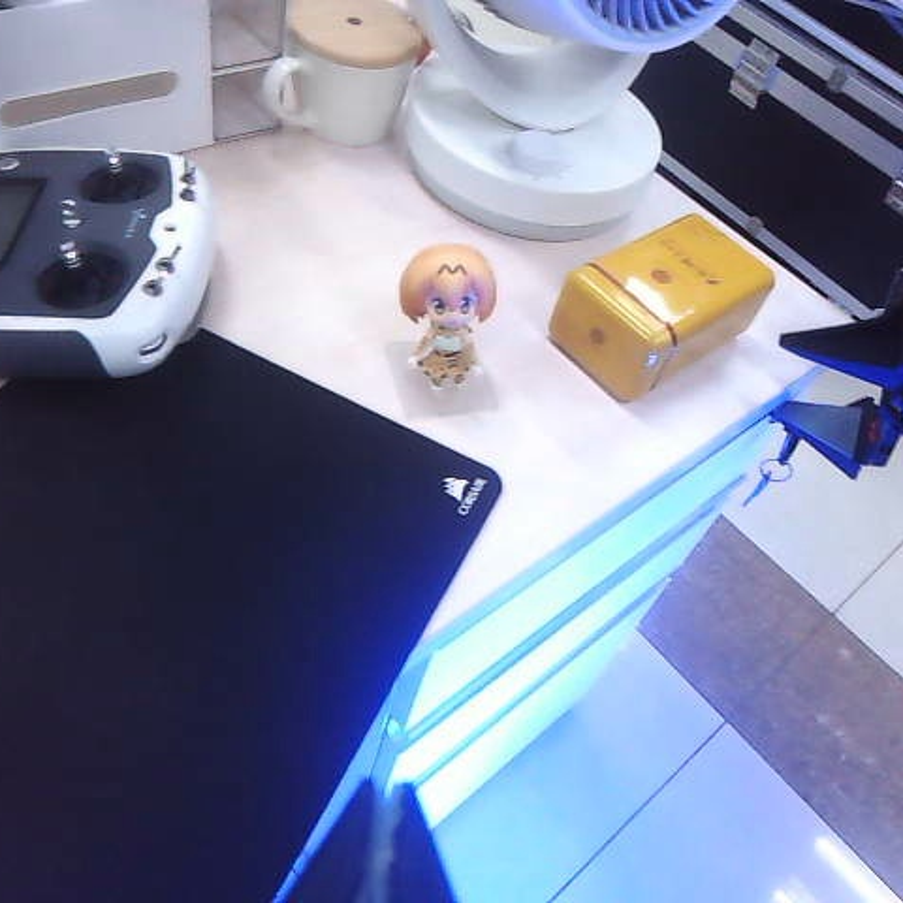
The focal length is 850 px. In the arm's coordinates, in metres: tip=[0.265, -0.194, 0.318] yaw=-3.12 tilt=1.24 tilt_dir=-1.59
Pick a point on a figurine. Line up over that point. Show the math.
Figurine: pixel (446, 286)
Going straight down, the gripper lands: below the picture
Gap right in the picture ≈ 0.016 m
Gap up in the picture ≈ 0.350 m
Picture right, in the arm's axes = (cos(yaw), sin(yaw)) = (cos(-3.12), sin(-3.12)) = (-1.000, -0.022)
Picture up, in the arm's axes = (-sin(yaw), cos(yaw)) = (0.022, -1.000)
Move = gap right × picture right + gap up × picture up = 0.016 × (-1.000, -0.022) + 0.350 × (0.022, -1.000) = (-0.008, -0.350) m
Goal = tip + move = (0.265, -0.194) + (-0.008, -0.350) = (0.257, -0.544) m
Distance to move = √((-0.008)² + (-0.350)²) = 0.350 m
Lined up already (within 0.02 m)? 0.350 ≥ 0.02, so no
